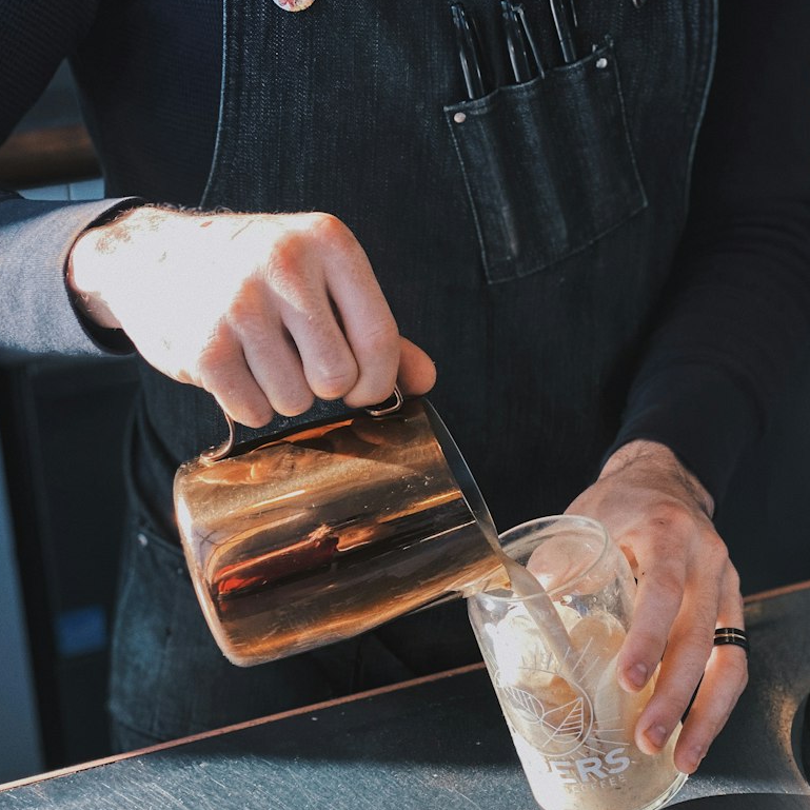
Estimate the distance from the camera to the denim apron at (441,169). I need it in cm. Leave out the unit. 104.4
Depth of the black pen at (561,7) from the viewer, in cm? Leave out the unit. 104.8
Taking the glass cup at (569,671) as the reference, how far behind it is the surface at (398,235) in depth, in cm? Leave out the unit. 17.6
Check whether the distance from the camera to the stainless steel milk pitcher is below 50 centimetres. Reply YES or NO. NO
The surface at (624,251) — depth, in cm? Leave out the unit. 111.2
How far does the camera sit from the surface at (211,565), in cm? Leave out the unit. 83.7
